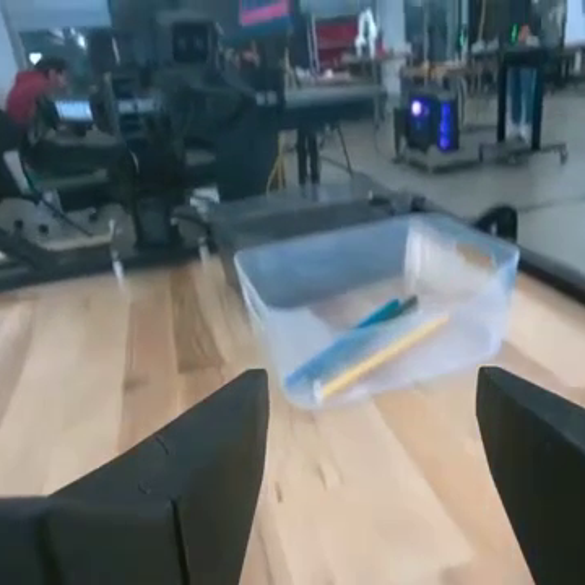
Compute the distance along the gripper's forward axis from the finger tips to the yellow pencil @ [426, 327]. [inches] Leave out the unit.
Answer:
9.7
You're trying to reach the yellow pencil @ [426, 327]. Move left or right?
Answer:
right
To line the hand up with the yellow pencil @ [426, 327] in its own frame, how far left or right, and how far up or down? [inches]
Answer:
right by 2.5, down by 3.8
